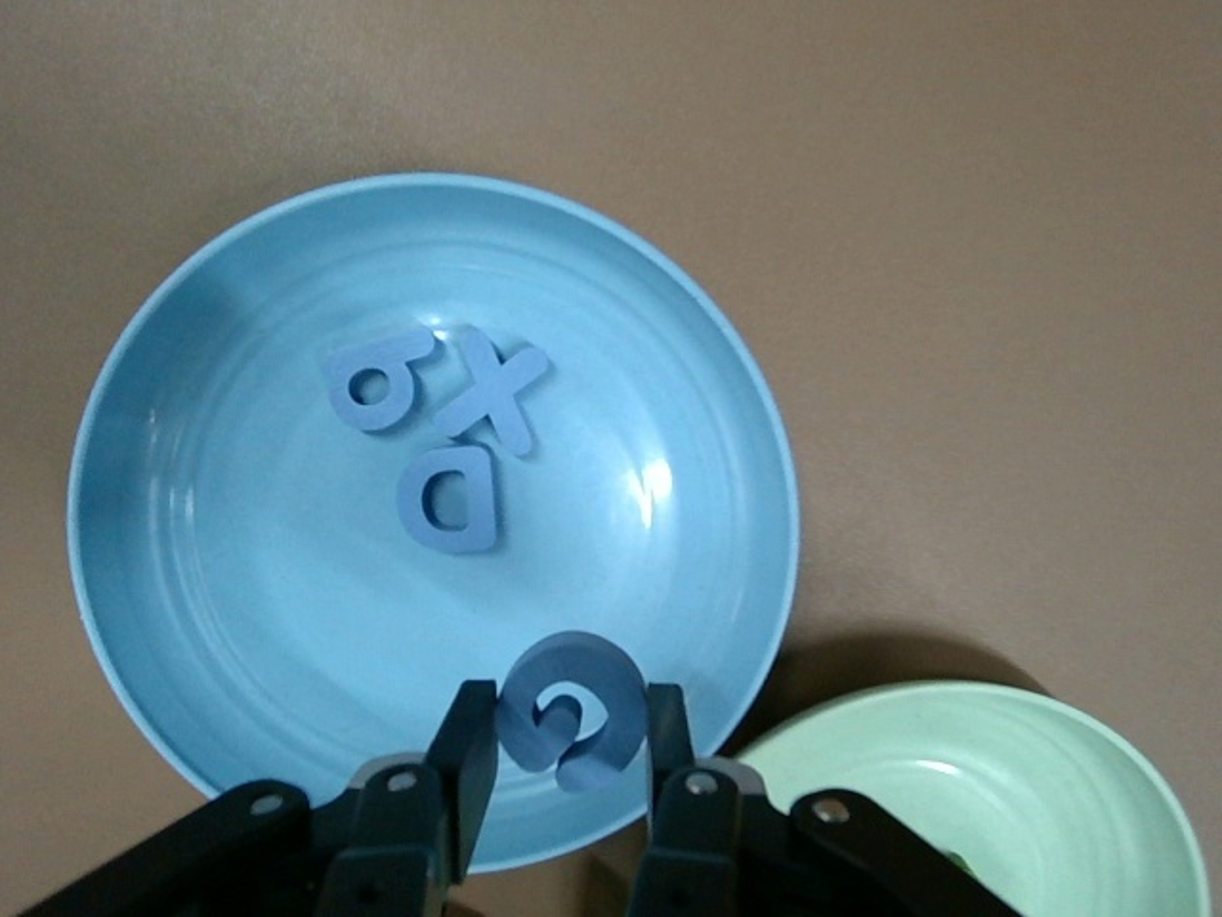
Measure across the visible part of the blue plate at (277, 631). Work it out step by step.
Actual span ≈ 19.1 cm
Opposite edges: (70, 524), (784, 434)
Apparent span = sqrt((784 - 70)^2 + (524 - 434)^2) = 720 px
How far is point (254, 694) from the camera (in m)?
0.220
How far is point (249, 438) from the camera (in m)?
0.213
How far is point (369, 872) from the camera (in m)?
0.089
